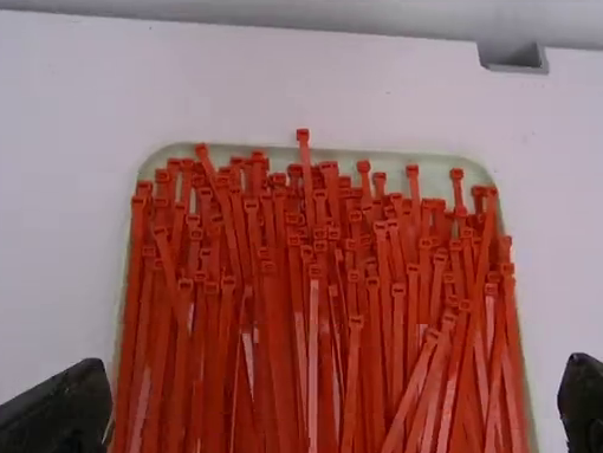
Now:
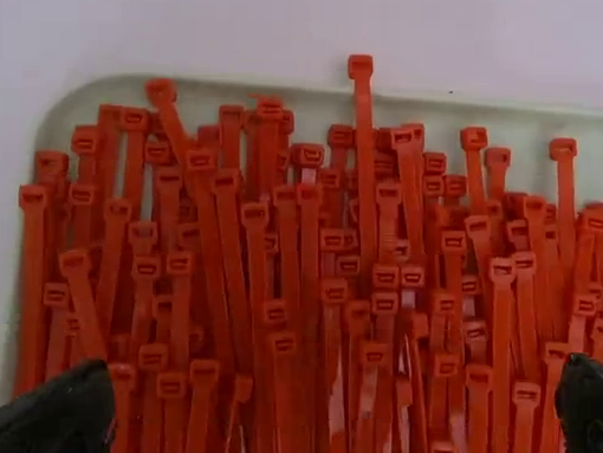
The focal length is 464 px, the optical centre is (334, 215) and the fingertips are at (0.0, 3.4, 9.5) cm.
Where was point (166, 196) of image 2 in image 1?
[204, 201]
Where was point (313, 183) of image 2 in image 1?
[281, 191]
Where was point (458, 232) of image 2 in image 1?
[357, 211]
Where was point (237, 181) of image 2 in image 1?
[241, 191]
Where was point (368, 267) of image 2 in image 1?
[311, 232]
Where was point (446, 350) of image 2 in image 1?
[353, 268]
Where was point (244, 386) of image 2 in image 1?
[248, 290]
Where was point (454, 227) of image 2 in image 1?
[355, 209]
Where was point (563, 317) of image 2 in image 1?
[416, 252]
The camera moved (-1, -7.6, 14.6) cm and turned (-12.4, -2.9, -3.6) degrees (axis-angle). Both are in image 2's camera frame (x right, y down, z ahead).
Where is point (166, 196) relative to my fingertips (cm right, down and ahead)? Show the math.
In image 1: (204, 201)
Lens distortion: small
Corrected for the turn = (204, 201) rotated by (12.4, 2.9, 3.6) degrees = (230, 91)
Disparity in y = 91 − 196 = -105 px
Pixels from centre = 91 − 215 = -124 px
Depth = (focal length × move down − pixels from centre × move ahead) / disparity = (464 × (-7.6) − (-124) × 14.6) / (-105) = (-3526.4 − (-1810.4)) / (-105) = -1716 / (-105) = 16.3 cm
Right of the camera = (x − centre x) × depth / focal length = (166 − 334) × 16.3 / 464 = -5.9 cm
Down from the camera = (y − centre y) × depth / focal length = (196 − 215) × 16.3 / 464 = -0.7 cm
Offset = (right, down, depth) − fingertips = (-5.9, -0.7, 16.3) − (0.0, 3.4, 9.5) = (-5.9, -4.1, 6.8) cm
Is that point where the fingertips would close? no
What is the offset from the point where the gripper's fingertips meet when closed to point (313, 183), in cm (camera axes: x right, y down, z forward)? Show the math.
In image 1: (281, 191)
Lens distortion: small
Corrected for the turn = (281, 191) rotated by (12.4, 2.9, 3.6) degrees = (308, 85)
Disparity in y = 85 − 183 = -98 px
Pixels from centre = 85 − 215 = -130 px
Depth = (focal length × move down − pixels from centre × move ahead) / disparity = (464 × (-7.6) − (-130) × 14.6) / (-98) = (-3526.4 − (-1898)) / (-98) = -1628.4 / (-98) = 16.6 cm
Right of the camera = (x − centre x) × depth / focal length = (313 − 334) × 16.6 / 464 = -0.8 cm
Down from the camera = (y − centre y) × depth / focal length = (183 − 215) × 16.6 / 464 = -1.1 cm
Offset = (right, down, depth) − fingertips = (-0.8, -1.1, 16.6) − (0.0, 3.4, 9.5) = (-0.8, -4.5, 7.1) cm
Is that point where the fingertips would close? no
